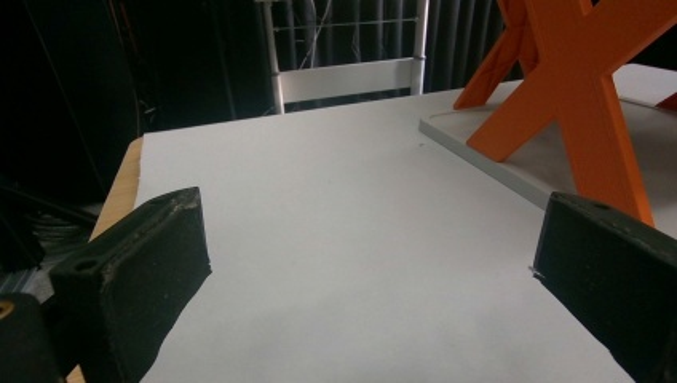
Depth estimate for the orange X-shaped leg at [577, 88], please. 0.19 m
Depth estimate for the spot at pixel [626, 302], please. 0.07 m
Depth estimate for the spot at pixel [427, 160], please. 0.29 m
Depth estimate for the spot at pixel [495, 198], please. 0.24 m
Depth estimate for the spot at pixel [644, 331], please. 0.07 m
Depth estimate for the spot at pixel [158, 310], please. 0.07 m
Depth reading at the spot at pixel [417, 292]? 0.17 m
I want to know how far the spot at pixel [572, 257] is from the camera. 0.08 m
